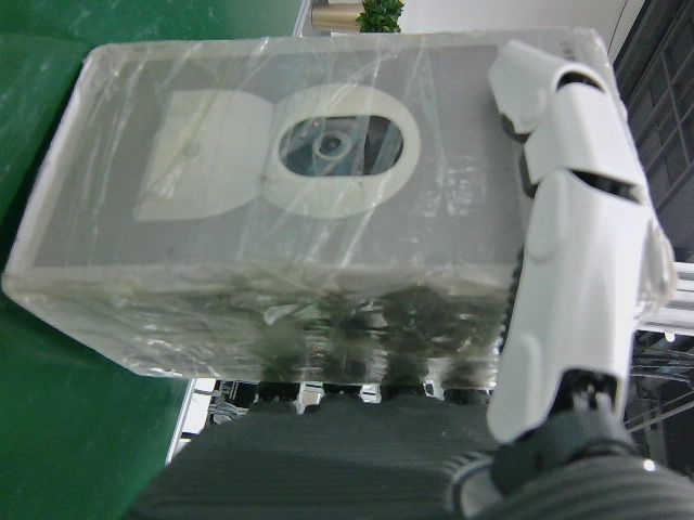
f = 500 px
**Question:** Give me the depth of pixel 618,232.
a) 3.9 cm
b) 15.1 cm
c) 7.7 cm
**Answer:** c

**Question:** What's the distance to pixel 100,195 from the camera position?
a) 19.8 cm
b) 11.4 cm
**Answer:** b

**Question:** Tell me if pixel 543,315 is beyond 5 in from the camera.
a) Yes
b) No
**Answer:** b

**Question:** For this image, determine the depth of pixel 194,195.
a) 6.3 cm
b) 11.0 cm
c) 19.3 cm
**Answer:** b

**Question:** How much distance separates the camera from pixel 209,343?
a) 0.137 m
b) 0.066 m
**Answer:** a

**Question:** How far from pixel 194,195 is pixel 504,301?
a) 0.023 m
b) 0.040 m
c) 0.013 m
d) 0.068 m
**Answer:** d

